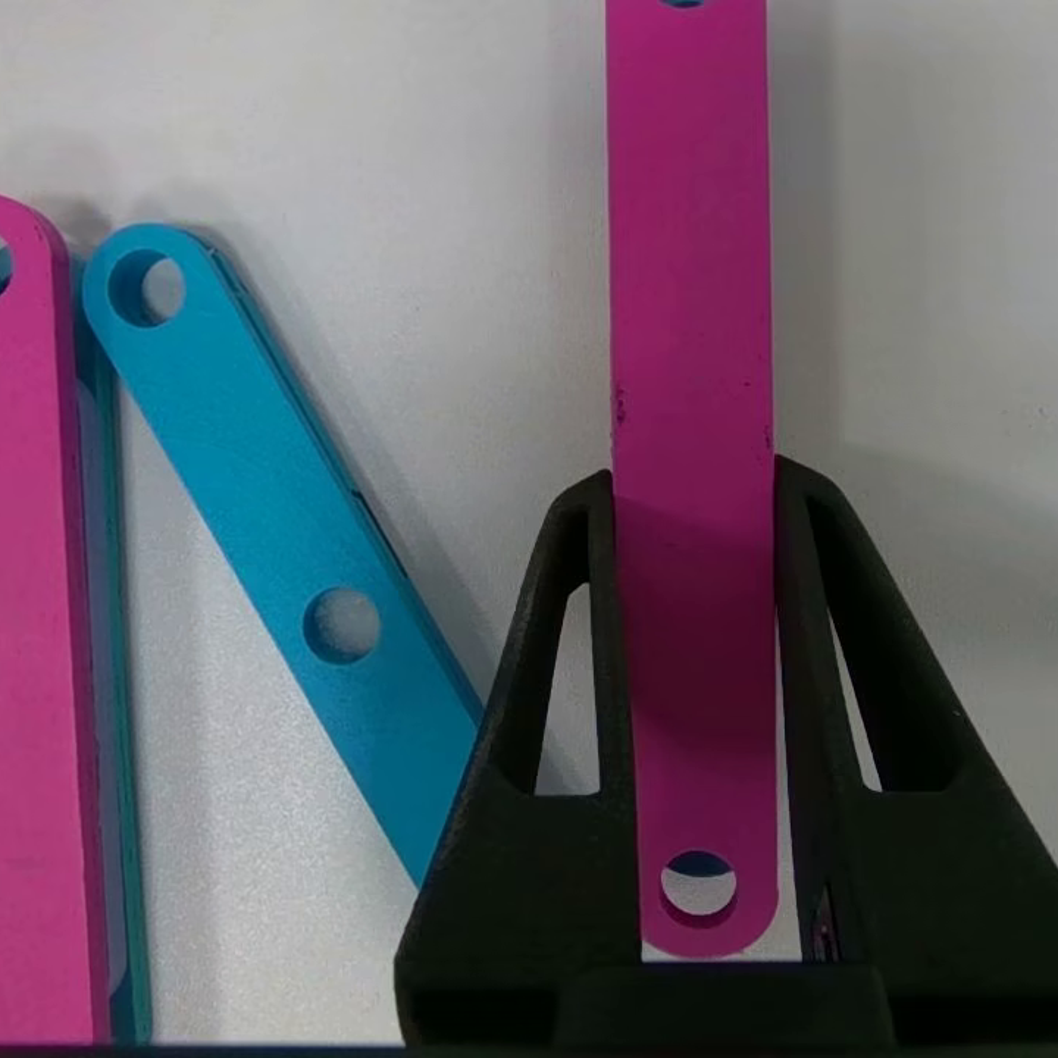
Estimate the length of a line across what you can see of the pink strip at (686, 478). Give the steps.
True size ~ 1.9 cm
Endpoints: (615, 479), (773, 477)
Apparent size = sqrt((773 - 615)**2 + (479 - 477)**2) = 158 px
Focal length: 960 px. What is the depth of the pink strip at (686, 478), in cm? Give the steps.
Distance = focal length * true size / apparent size = 960 * 1.9 / 158 = 11.5 cm
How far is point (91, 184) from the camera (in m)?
0.13
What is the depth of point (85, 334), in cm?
12.8
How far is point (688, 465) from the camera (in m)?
0.12
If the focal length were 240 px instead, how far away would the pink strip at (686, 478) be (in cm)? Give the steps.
Distance = focal length * true size / apparent size = 240 * 1.9 / 158 = 2.9 cm
